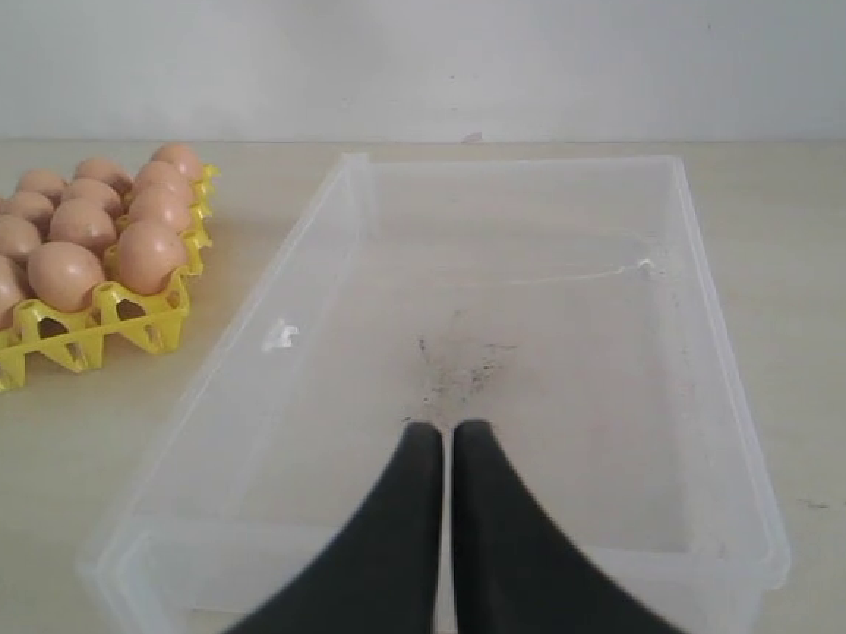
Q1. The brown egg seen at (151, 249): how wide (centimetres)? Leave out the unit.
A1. 4.7

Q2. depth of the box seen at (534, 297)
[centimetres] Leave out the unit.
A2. 47.3

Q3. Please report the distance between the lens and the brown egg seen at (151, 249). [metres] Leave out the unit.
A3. 0.471

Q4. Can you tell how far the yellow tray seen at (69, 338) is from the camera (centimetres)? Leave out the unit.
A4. 44.9

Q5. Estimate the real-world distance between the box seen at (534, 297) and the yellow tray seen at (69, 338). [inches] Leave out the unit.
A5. 11.5

